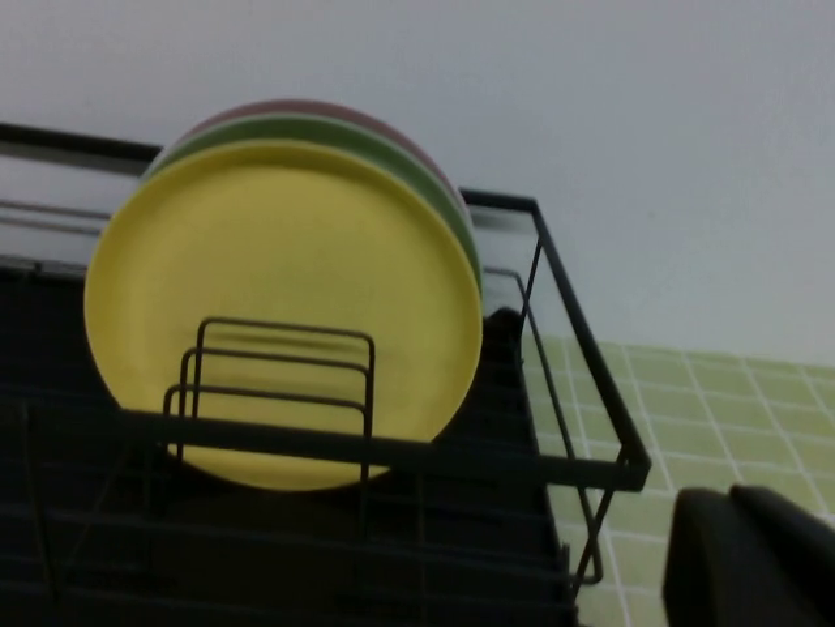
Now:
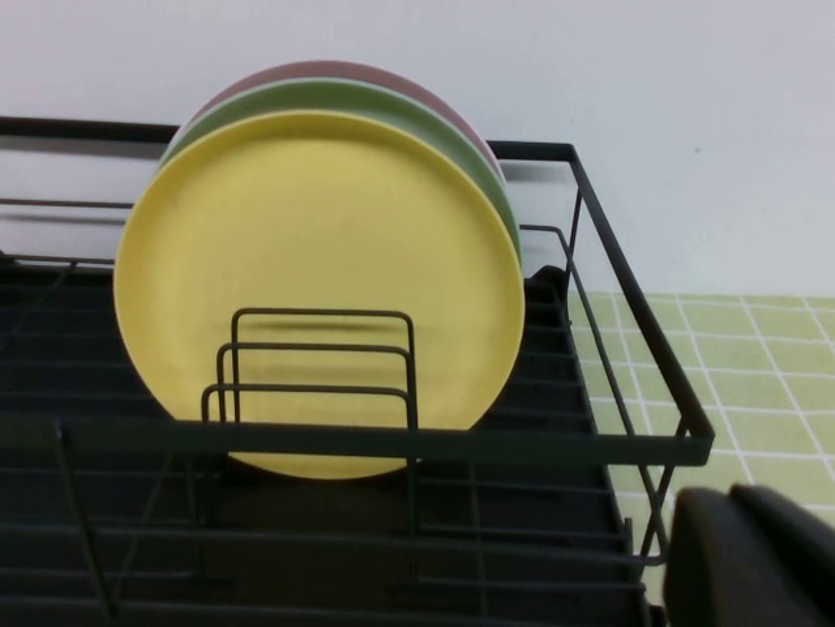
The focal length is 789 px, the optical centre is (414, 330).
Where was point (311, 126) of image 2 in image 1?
[295, 151]
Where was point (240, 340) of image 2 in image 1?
[205, 346]
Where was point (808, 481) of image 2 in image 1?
hidden
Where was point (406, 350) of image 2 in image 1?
[366, 367]
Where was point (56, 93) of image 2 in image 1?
[46, 101]
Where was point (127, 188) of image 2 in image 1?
[105, 200]
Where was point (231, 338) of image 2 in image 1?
[196, 344]
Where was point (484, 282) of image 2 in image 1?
[444, 311]
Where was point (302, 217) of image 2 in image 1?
[278, 235]
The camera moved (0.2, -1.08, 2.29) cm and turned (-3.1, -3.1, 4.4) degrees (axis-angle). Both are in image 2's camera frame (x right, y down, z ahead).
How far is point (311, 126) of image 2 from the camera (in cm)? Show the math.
In image 1: (295, 151)
Lens distortion: small
Without the rotation = (295, 151) rotated by (3.1, 3.1, -4.4) degrees = (322, 115)
Parallax in x = 322 - 311 = 11 px
Pixels from centre = 322 - 414 = -92 px
Depth = (focal length * move right - pixels from centre * move ahead) / parallax = (789 * 0.2 - (-92) * 2.29) / 11 = (157.8 - (-210.68)) / 11 = 368.48 / 11 = 33.5 cm
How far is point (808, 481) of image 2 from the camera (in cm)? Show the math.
In image 1: hidden, so can't triangulate
Estimated depth ~ 51.9 cm
